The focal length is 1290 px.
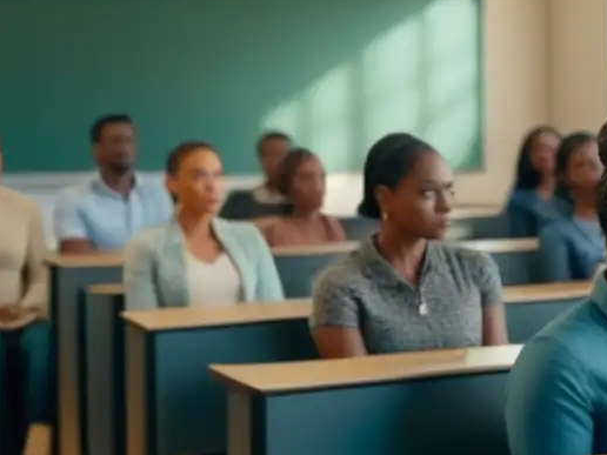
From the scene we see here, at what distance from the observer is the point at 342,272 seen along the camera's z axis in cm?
295

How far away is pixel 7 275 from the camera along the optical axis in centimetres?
476

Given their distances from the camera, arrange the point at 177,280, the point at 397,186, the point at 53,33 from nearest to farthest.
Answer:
the point at 397,186 < the point at 177,280 < the point at 53,33

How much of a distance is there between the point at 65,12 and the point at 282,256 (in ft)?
9.07

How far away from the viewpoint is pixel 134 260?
382cm

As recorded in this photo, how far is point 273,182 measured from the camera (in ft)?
19.2

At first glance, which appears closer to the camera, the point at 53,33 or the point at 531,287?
the point at 531,287

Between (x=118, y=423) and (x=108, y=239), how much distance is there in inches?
67.3

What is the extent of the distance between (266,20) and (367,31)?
621mm

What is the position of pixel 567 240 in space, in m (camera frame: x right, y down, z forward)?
(0.87, 0.04, 4.25)

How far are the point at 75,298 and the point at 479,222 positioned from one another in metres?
2.28

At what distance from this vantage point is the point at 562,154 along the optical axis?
4.64 meters

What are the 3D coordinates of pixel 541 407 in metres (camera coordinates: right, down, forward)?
(0.33, 0.25, 1.80)

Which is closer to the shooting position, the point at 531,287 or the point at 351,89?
the point at 531,287

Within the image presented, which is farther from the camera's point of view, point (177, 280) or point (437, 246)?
point (177, 280)

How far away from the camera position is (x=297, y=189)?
512cm

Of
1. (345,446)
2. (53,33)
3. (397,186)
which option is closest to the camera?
(345,446)

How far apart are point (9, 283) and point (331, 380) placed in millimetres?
2601

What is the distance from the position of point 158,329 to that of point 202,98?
3949 mm

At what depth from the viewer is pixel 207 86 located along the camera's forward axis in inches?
276

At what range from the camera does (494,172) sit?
7.78 metres

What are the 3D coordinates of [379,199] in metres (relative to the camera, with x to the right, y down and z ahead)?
(0.18, -0.07, 3.04)

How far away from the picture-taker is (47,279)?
471 centimetres
